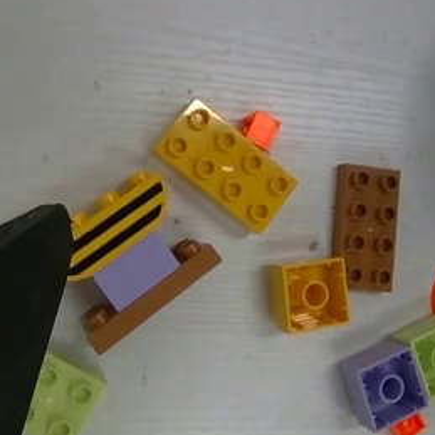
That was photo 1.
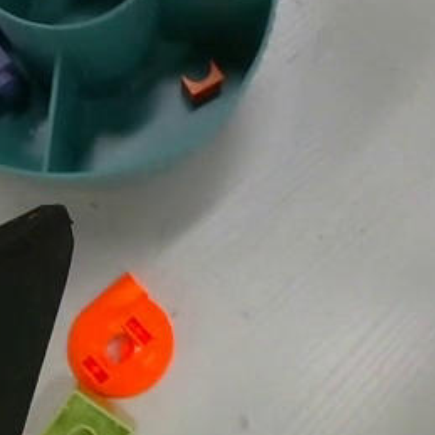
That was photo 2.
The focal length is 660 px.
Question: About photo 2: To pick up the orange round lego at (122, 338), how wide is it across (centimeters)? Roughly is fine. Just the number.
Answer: 5

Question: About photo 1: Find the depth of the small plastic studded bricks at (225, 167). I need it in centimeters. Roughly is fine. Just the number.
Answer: 30

